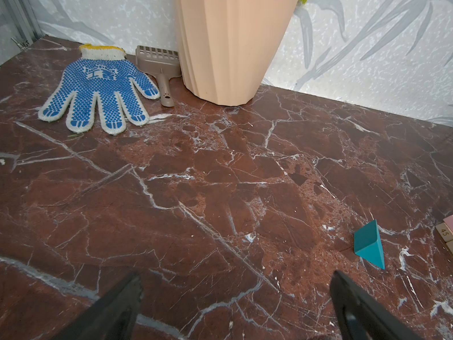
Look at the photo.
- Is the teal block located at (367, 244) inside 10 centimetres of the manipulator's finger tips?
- No
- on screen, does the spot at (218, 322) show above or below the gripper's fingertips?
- Below
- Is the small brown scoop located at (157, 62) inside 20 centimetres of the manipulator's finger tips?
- No
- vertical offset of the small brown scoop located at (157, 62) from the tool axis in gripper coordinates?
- Up: 9.6 centimetres
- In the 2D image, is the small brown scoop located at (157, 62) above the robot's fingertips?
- Yes
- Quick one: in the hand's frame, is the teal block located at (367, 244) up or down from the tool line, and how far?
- Down: 8.9 centimetres
